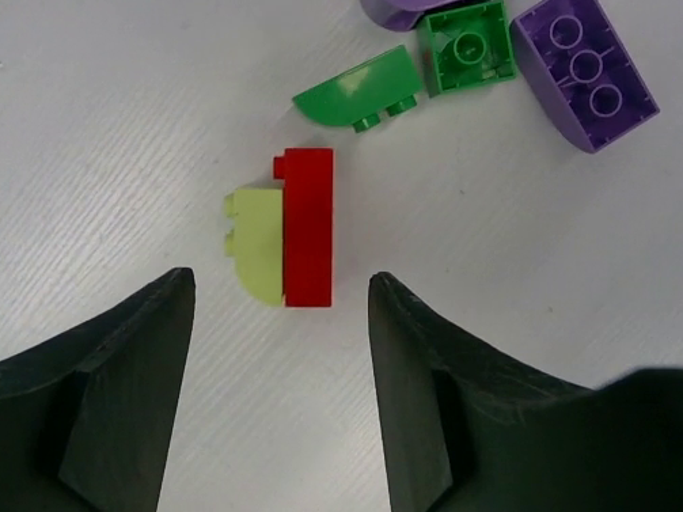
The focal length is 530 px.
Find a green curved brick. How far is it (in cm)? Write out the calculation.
Position in the image: (360, 101)
Opposite edges: (307, 118), (414, 68)
Size in pixels = sqrt((414 - 307)**2 + (118 - 68)**2) = 118 px
Actual size ~ 4.5 cm
Distance from the camera = focal length * actual size / size in pixels = 530 * 4.5 / 118 = 20.2 cm
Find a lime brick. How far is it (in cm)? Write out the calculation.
Position in the image: (258, 246)
Opposite edges: (254, 186), (254, 298)
Size in pixels = 298 - 186 = 112 px
Actual size ~ 4.4 cm
Distance from the camera = focal length * actual size / size in pixels = 530 * 4.4 / 112 = 20.8 cm
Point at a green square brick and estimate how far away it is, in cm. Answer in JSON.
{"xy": [471, 46], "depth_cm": 21.6}
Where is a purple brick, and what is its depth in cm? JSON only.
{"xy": [583, 63], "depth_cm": 21.6}
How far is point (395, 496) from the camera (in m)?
0.108
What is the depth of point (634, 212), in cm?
23.8
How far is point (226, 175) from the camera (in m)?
0.238
